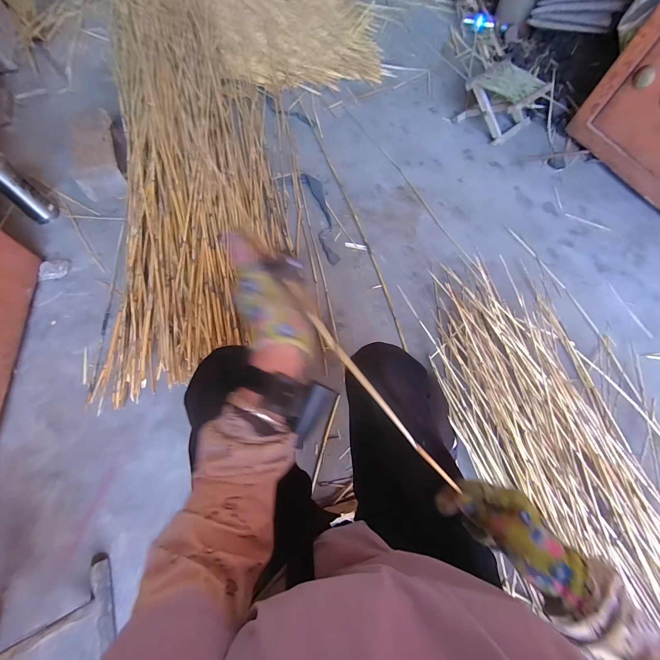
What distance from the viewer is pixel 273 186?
3.526 ft

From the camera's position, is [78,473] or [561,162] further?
[561,162]

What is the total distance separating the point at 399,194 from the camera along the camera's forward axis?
1.138 meters

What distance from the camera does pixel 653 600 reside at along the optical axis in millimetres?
588

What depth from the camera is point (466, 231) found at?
3.441ft

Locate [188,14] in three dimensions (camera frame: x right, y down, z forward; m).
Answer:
(-0.606, -1.349, 1.292)

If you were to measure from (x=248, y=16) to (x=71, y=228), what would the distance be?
138.9 centimetres

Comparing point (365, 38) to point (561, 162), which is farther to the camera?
point (365, 38)

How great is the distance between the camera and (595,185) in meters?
1.138

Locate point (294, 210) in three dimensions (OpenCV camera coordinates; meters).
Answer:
(-0.125, -0.417, 1.054)

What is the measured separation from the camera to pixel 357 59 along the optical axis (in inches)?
54.52

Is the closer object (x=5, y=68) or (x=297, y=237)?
(x=297, y=237)

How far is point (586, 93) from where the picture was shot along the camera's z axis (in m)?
1.228

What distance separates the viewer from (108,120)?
104.7 centimetres

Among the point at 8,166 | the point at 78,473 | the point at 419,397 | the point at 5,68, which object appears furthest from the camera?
the point at 5,68

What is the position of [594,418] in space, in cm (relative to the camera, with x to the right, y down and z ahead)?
(63.4, 21.2, 72.5)

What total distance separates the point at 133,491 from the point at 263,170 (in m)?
1.055

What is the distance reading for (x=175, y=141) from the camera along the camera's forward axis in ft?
3.484

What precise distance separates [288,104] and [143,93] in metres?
0.536

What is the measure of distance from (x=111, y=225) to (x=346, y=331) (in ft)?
2.766

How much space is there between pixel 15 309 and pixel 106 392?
0.348m

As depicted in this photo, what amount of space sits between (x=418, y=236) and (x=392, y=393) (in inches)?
31.75

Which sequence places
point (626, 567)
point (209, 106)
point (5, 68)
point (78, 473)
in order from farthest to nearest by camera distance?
1. point (5, 68)
2. point (209, 106)
3. point (78, 473)
4. point (626, 567)
